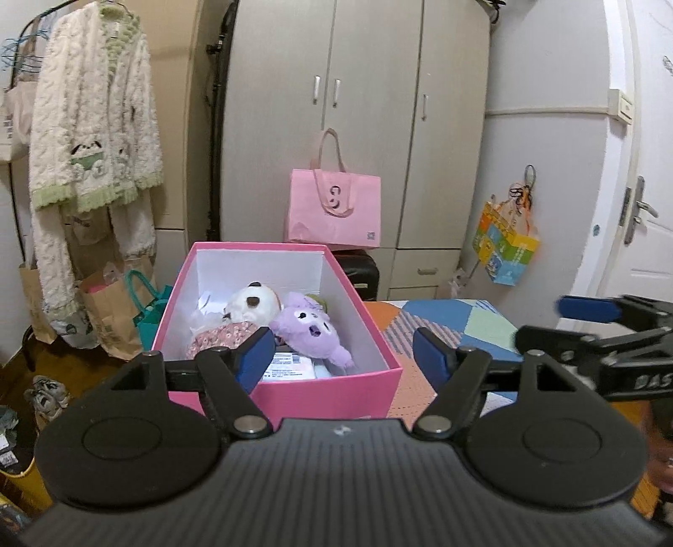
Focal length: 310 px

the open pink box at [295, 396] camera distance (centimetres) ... 21.8
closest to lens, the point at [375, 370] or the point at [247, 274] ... point at [375, 370]
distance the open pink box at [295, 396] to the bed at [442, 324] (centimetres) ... 35.7
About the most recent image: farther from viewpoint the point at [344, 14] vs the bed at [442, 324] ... point at [344, 14]
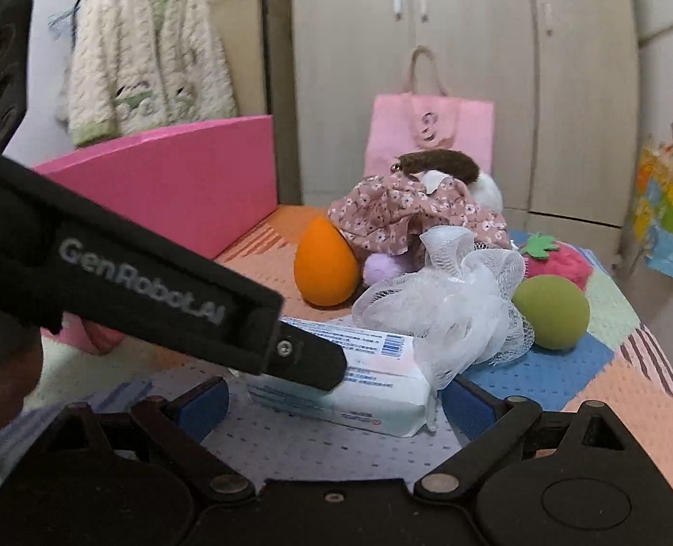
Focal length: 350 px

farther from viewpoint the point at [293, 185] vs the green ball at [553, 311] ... point at [293, 185]
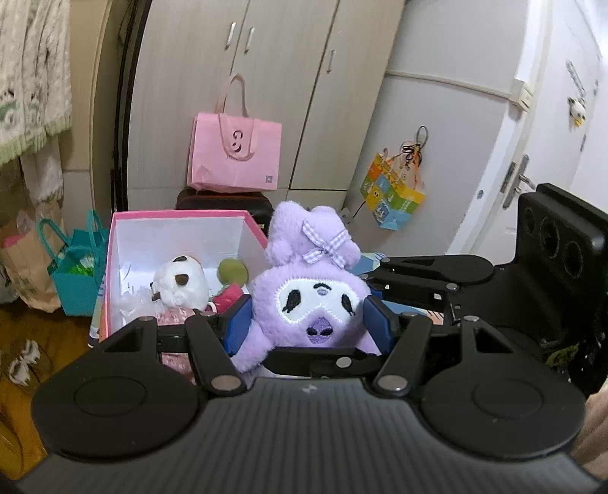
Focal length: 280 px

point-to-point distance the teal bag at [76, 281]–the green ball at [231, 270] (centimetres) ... 65.1
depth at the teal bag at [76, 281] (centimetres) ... 65.4
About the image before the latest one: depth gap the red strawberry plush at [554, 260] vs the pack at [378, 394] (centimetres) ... 7.0
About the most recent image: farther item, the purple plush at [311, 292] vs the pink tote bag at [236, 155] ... pink tote bag
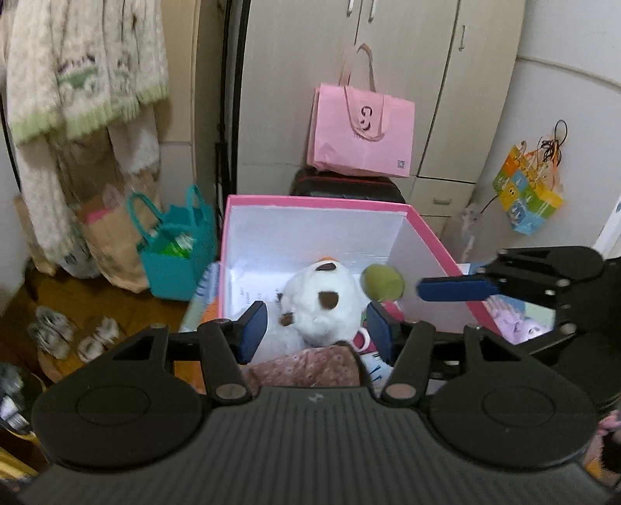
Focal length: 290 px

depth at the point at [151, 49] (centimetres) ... 61.1
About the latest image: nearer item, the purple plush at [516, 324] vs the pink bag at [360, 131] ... purple plush
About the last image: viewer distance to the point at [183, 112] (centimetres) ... 89.1
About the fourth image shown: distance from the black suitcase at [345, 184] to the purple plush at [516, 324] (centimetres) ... 65.9
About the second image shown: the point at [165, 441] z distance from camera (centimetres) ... 6.3
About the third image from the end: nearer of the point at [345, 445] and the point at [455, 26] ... point at [345, 445]
